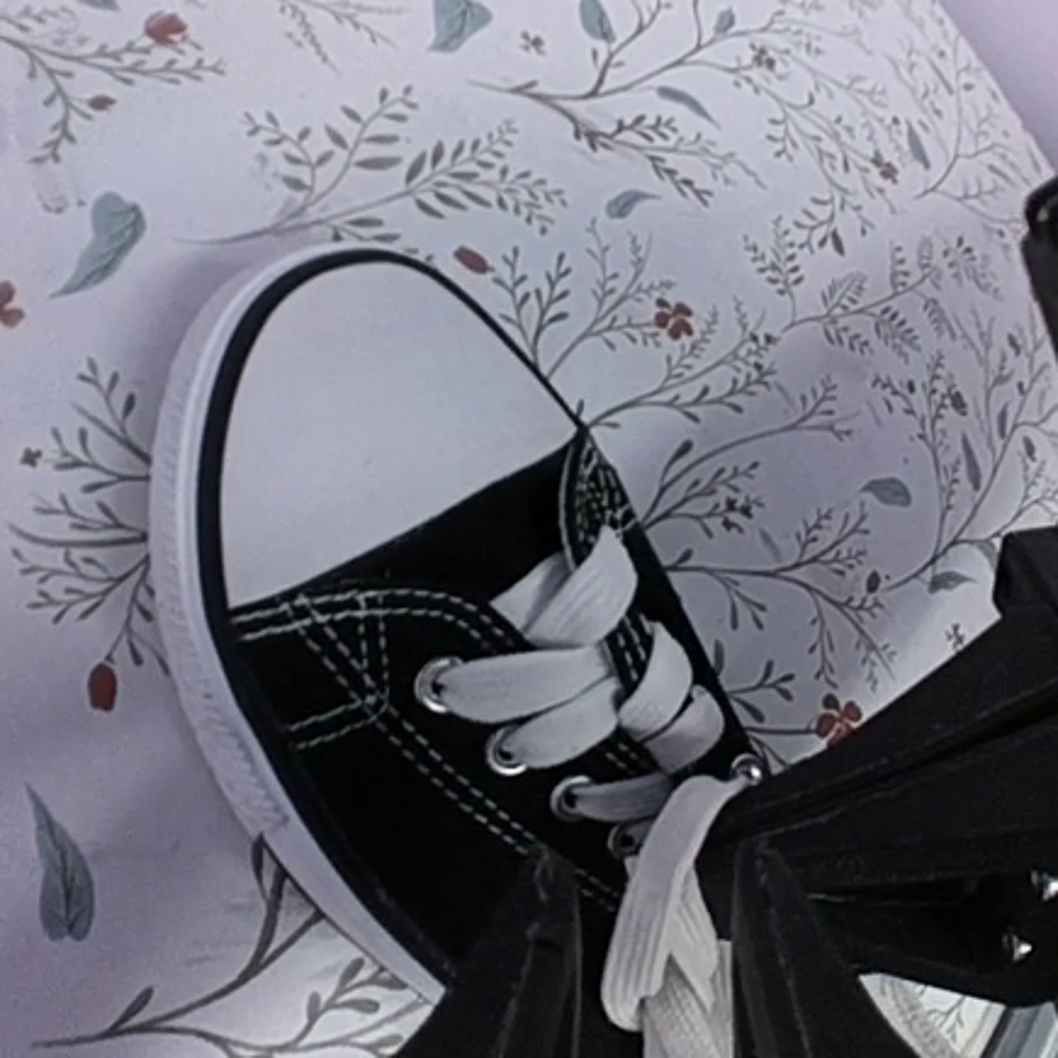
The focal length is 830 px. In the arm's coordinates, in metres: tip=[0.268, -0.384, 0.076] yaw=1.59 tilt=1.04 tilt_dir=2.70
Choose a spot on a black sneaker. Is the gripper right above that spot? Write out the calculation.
Black sneaker: at (443, 670)
Spot straight below the gripper: (502, 864)
Gap right in the picture ≈ -0.015 m
Gap up in the picture ≈ 0.030 m
Picture right, in the arm's axes = (cos(yaw), sin(yaw)) = (cos(1.59), sin(1.59)) = (-0.019, 1.000)
Picture up, in the arm's axes = (-sin(yaw), cos(yaw)) = (-1.000, -0.019)
Move = gap right × picture right + gap up × picture up = -0.015 × (-0.019, 1.000) + 0.030 × (-1.000, -0.019) = (-0.030, -0.016) m
Target = tip + move = (0.268, -0.384) + (-0.030, -0.016) = (0.238, -0.400) m
Length of the move = √((-0.030)² + (-0.016)²) = 0.034 m
Lined up (within 0.02 m)? 0.034 ≥ 0.02, so no
